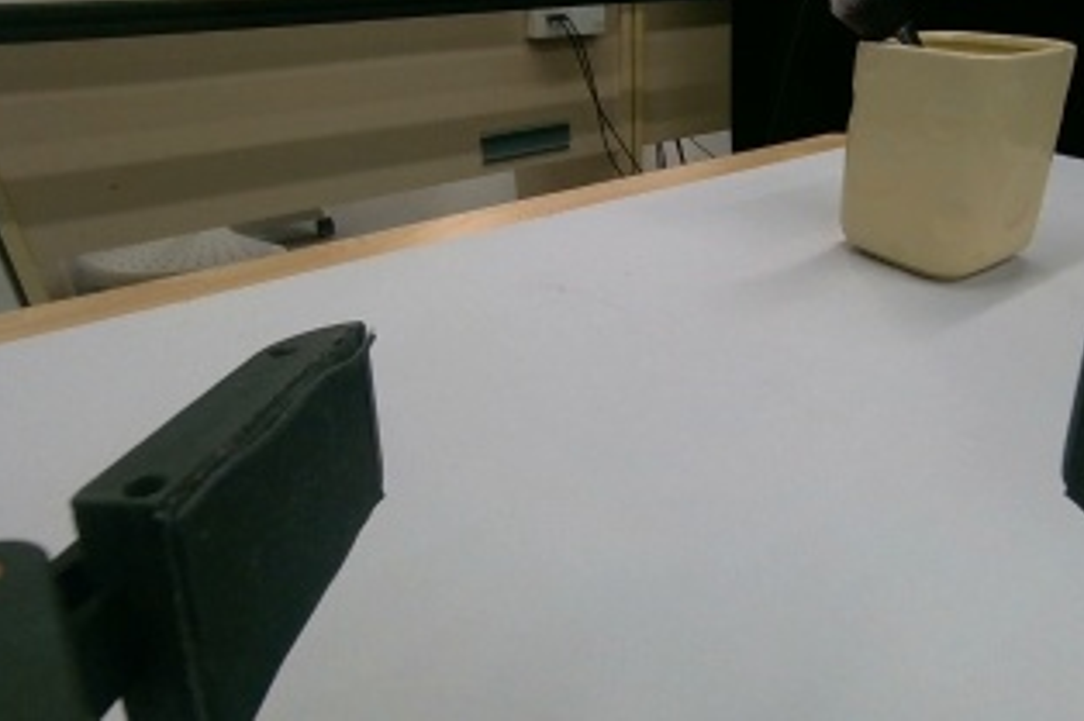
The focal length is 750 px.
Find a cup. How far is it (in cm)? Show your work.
Pixel: (954, 150)
Endpoints: (846, 142), (1048, 165)
Span in pixels = sqrt((1048 - 846)**2 + (165 - 142)**2) = 203 px
Actual span ~ 9.7 cm
Depth = focal length * actual span / span in pixels = 750 * 9.7 / 203 = 35.8 cm
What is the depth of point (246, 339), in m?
0.328
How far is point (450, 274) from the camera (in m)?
0.391
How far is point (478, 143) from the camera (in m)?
1.548
